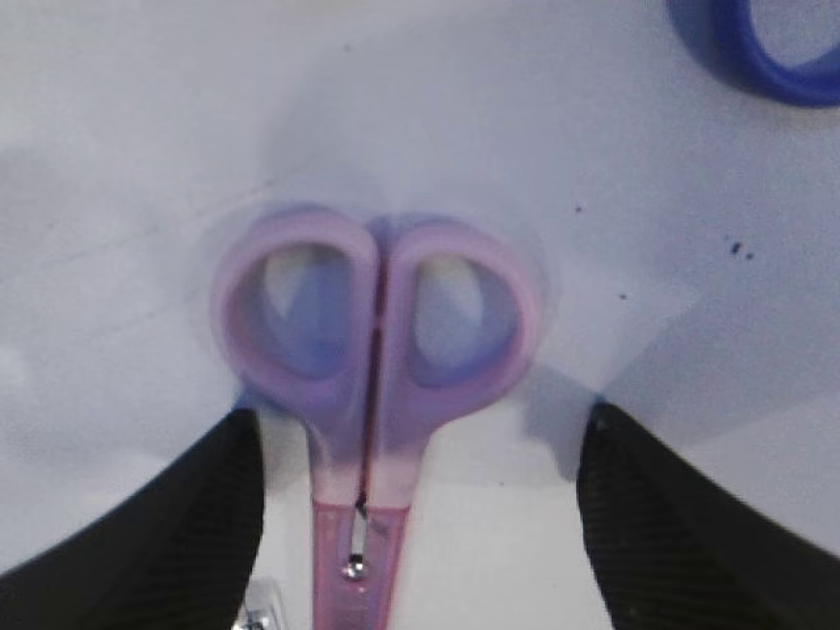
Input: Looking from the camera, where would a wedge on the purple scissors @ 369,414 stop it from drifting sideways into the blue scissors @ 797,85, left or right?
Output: Right
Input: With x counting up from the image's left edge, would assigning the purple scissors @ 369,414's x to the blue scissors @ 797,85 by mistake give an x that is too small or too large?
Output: Too small
